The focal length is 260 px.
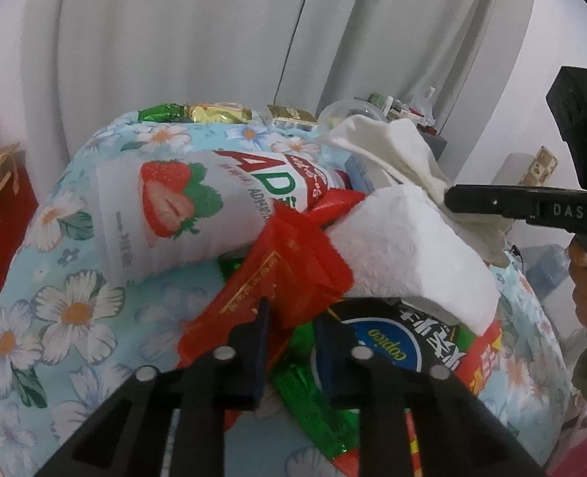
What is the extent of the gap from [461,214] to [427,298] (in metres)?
0.096

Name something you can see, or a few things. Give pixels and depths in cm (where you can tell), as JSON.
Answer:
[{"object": "red wrapper", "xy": [284, 272], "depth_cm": 10.1}, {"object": "white strawberry bottle", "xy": [188, 209], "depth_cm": 10.5}, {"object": "floral cloth", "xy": [63, 322]}]

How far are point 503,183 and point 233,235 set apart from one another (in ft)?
6.925

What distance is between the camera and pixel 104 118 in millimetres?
689

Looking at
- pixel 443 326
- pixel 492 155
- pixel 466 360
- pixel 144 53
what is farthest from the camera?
pixel 492 155

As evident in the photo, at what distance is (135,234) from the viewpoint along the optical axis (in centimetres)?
8.8

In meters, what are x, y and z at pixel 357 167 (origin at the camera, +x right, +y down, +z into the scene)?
(0.050, -0.056, 0.192)

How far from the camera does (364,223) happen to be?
5.29 inches

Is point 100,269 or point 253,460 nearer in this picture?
point 253,460

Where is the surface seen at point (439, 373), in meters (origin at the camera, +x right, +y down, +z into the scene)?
(0.045, 0.041, 0.061)

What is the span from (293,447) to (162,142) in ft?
0.942

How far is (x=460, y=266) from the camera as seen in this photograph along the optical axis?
0.378 ft

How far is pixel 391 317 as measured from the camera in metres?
0.134

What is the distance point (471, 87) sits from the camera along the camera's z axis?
3.538 feet

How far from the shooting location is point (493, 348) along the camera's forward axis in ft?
0.422

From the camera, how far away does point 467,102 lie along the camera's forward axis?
1.132 meters

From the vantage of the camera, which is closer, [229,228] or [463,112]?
[229,228]

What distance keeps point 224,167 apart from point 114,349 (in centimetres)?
11.1
